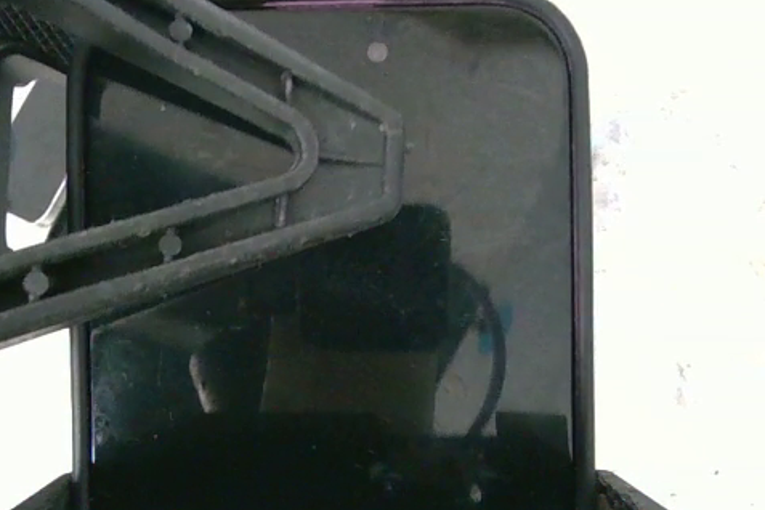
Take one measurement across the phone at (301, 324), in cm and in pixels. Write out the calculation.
Actual size ≈ 7.0 cm
Edge pixels: (95, 326), (589, 323)
Apparent size = √((589 - 95)² + (326 - 323)²) = 494 px
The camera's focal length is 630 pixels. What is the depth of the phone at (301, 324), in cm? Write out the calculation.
Distance = focal length · actual size / apparent size = 630 · 7.0 / 494 = 8.9 cm
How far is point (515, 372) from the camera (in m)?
0.089
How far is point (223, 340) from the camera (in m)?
0.091
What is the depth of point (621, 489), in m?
0.082
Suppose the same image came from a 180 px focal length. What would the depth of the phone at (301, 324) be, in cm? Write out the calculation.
Distance = focal length · actual size / apparent size = 180 · 7.0 / 494 = 2.6 cm
